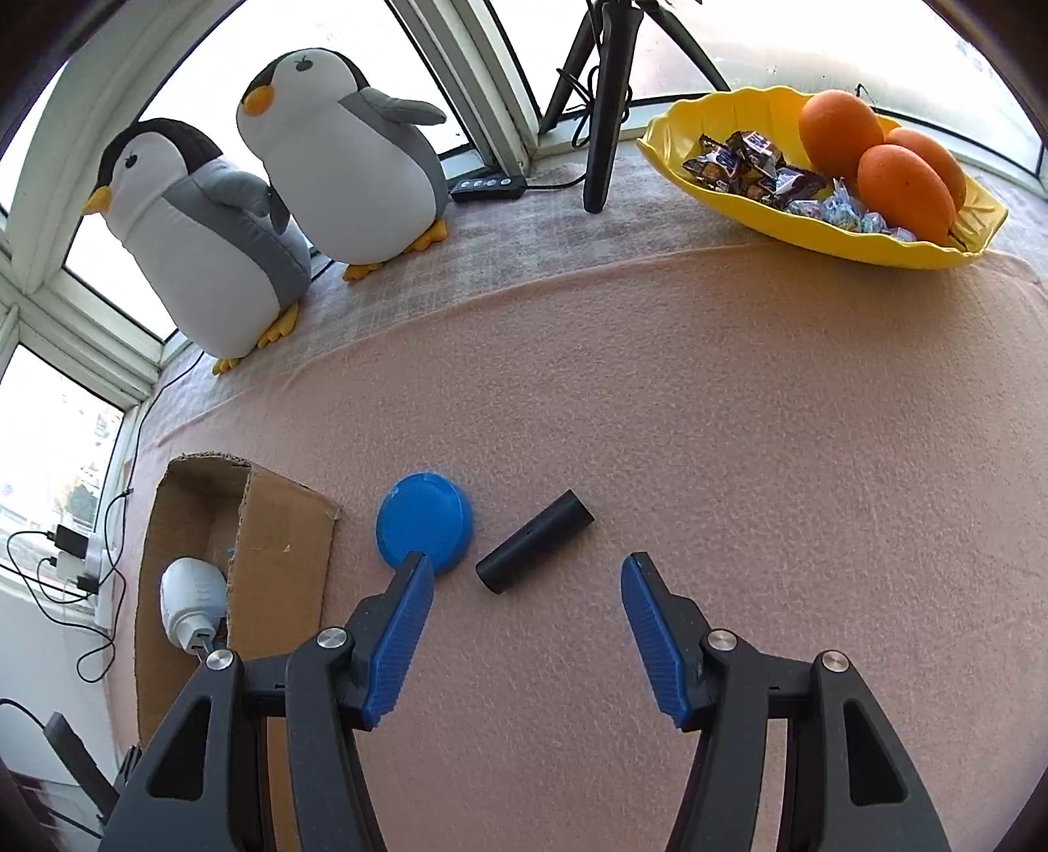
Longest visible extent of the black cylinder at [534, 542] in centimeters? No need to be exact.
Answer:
About 5 centimeters
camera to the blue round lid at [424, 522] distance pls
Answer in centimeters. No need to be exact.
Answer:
About 18 centimeters
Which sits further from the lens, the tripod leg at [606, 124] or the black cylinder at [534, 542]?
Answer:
The tripod leg
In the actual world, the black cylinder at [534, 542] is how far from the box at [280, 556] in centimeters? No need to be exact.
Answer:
About 13 centimeters
